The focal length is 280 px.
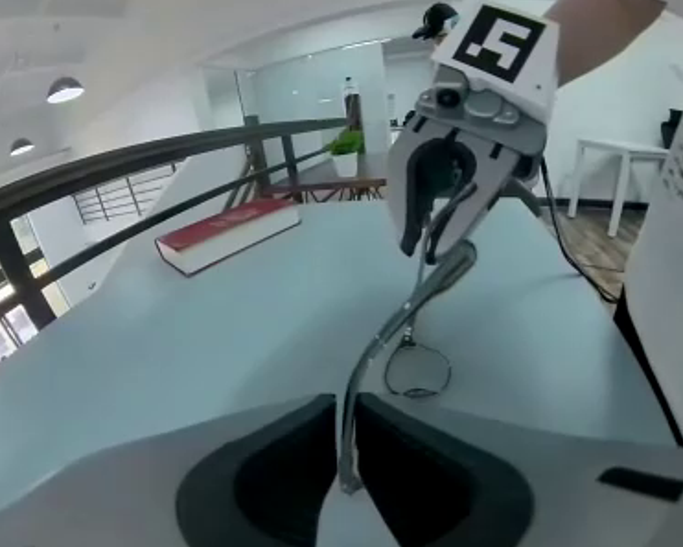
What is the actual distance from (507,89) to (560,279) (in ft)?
0.859

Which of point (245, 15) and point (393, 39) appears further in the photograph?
point (393, 39)

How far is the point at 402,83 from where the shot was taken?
4136 mm

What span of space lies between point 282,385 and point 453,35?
1.048 ft

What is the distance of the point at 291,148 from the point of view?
158.2 centimetres

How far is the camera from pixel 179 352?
0.943ft

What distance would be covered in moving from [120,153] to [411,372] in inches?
35.90

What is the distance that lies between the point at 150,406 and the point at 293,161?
1.609 meters

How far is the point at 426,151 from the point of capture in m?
0.209

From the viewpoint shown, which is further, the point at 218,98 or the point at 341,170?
the point at 218,98

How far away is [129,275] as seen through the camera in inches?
19.96

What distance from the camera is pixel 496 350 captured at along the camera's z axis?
0.229 m

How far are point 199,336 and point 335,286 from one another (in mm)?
183

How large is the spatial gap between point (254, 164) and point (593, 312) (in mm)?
4059

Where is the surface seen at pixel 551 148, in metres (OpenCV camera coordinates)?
(2.192, -1.298, 2.314)

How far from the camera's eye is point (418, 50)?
3729 mm

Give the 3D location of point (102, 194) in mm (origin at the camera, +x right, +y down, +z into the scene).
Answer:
(-4914, -1576, 4546)

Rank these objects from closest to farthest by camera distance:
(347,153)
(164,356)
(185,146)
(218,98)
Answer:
1. (164,356)
2. (185,146)
3. (347,153)
4. (218,98)

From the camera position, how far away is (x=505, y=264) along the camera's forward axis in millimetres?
350

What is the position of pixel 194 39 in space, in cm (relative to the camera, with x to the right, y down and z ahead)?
(-204.0, -317.7, 282.5)

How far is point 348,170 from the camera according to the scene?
1.160 m

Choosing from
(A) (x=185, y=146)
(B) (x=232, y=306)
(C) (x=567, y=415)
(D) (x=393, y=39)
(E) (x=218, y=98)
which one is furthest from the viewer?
(E) (x=218, y=98)

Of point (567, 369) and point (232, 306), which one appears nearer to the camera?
point (567, 369)
